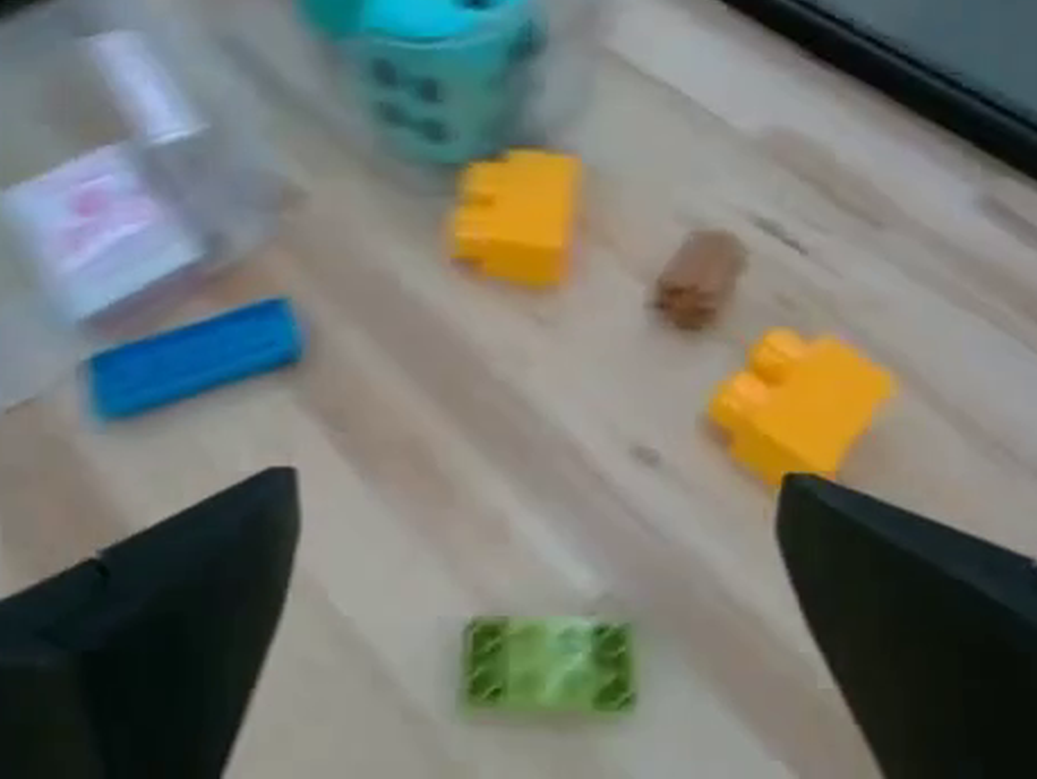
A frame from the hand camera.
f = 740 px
Before I go further, how long is the brick near x=546, y=660? Answer: Taking its longest dimension, the brick near x=546, y=660 measures about 2.5 inches.
I'm about to grab the brick near x=546, y=660. How wide is it? Answer: To grasp the brick near x=546, y=660, the gripper must open about 1.3 inches.
Depth reading at the brick near x=546, y=660? Answer: The z-distance from the camera to the brick near x=546, y=660 is 10.7 inches.
